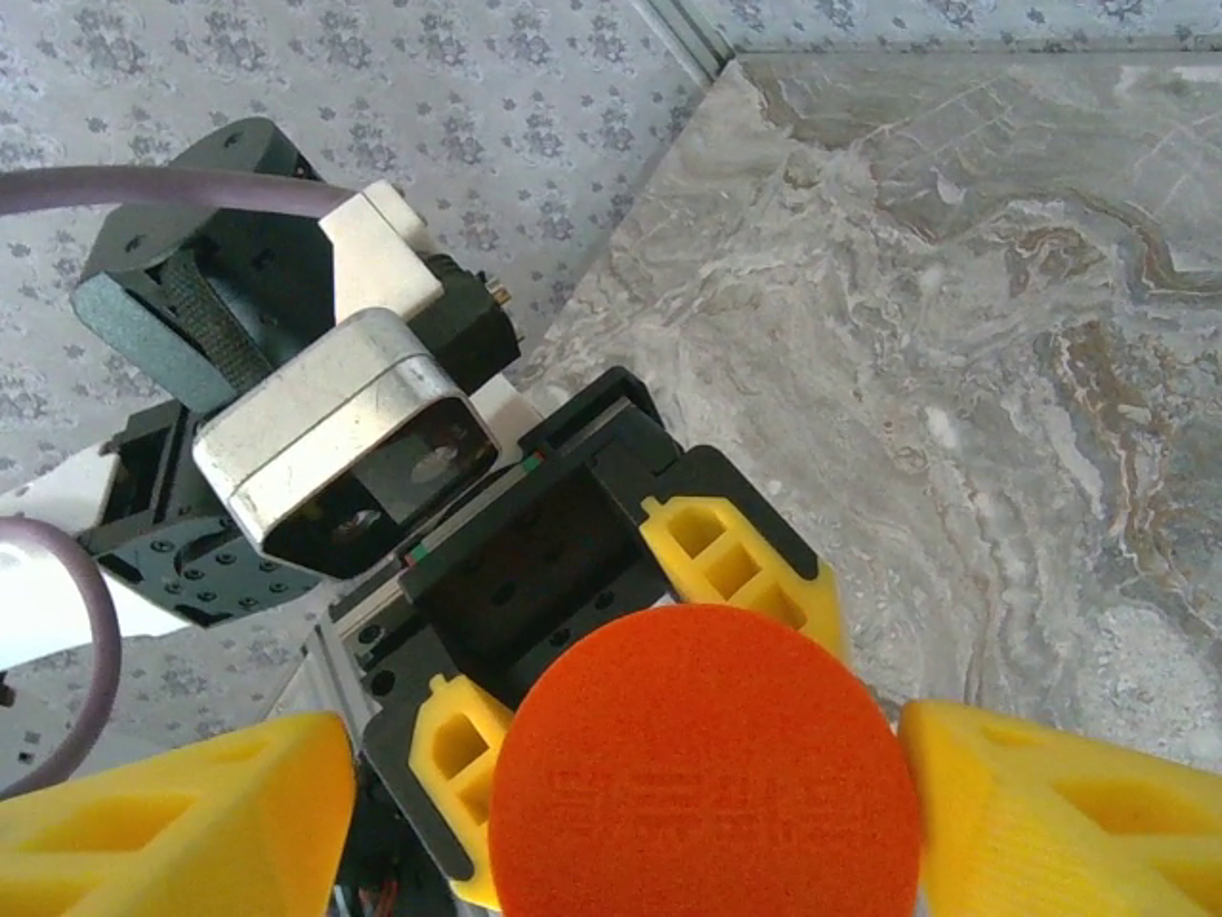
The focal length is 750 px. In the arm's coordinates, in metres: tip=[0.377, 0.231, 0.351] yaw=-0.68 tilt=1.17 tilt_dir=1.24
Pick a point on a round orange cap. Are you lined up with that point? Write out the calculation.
Round orange cap: at (707, 765)
Where the gripper would land if lowered straight down: (622, 741)
Error right in the picture ≈ 0.012 m
Error up in the picture ≈ -0.005 m
Picture right, in the arm's axes = (cos(yaw), sin(yaw)) = (cos(-0.68), sin(-0.68)) = (0.778, -0.629)
Picture up, in the arm's axes = (-sin(yaw), cos(yaw)) = (0.629, 0.778)
Move = error right × picture right + error up × picture up = 0.012 × (0.778, -0.629) + (-0.005) × (0.629, 0.778) = (0.006, -0.011) m
Target = tip + move = (0.377, 0.231) + (0.006, -0.011) = (0.383, 0.220) m
Distance to move = √(0.006² + (-0.011)²) = 0.013 m
Lined up (within 0.02 m)? 0.013 < 0.02, so yes
